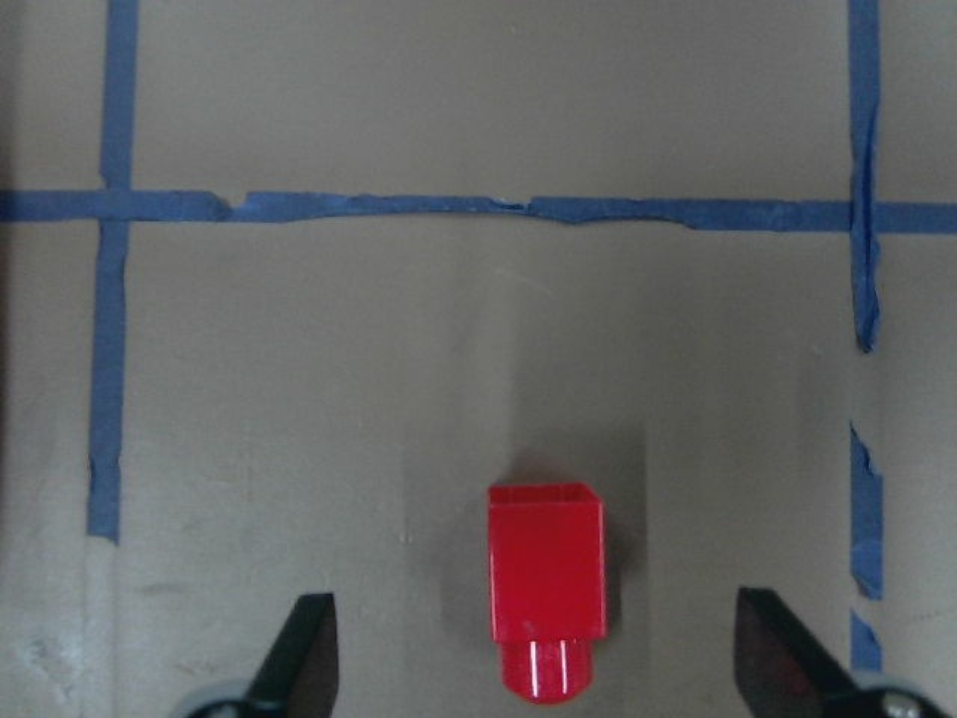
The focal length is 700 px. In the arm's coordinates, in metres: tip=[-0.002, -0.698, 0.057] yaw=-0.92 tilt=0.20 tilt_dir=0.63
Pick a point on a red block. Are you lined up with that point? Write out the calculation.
Red block: at (546, 527)
Going straight down, the gripper lands at: (525, 583)
Offset right in the image ~ 0.006 m
Offset up in the image ~ 0.014 m
Image right, in the arm's axes = (cos(yaw), sin(yaw)) = (cos(-0.92), sin(-0.92)) = (0.606, -0.796)
Image up, in the arm's axes = (-sin(yaw), cos(yaw)) = (0.796, 0.606)
Move = offset right * image right + offset up * image up = 0.006 * (0.606, -0.796) + 0.014 * (0.796, 0.606) = (0.015, 0.004) m
Target = tip + move = (-0.002, -0.698) + (0.015, 0.004) = (0.013, -0.694) m
Distance to move = sqrt(0.015**2 + 0.004**2) = 0.016 m
Lined up (within 0.02 m)? 0.016 < 0.02, so yes
